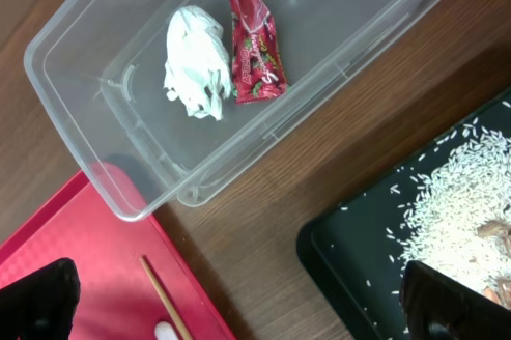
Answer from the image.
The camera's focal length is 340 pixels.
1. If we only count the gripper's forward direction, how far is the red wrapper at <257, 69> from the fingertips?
24.3 centimeters
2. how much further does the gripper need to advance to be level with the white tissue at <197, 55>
25.5 centimeters
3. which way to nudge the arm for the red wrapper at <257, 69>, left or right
Right
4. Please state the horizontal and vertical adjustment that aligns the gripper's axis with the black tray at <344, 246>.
Right 9.4 centimeters / down 13.3 centimeters
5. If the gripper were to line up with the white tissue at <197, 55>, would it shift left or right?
Left
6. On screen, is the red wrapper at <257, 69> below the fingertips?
No
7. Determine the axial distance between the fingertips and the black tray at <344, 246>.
17.1 centimeters
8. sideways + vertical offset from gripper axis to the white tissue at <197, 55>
Left 4.1 centimeters / up 2.3 centimeters
